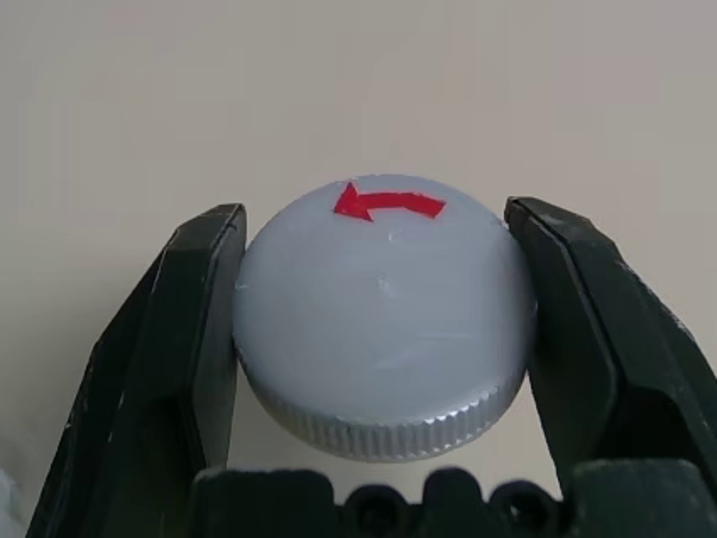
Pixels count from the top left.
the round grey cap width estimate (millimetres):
48
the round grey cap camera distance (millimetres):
101
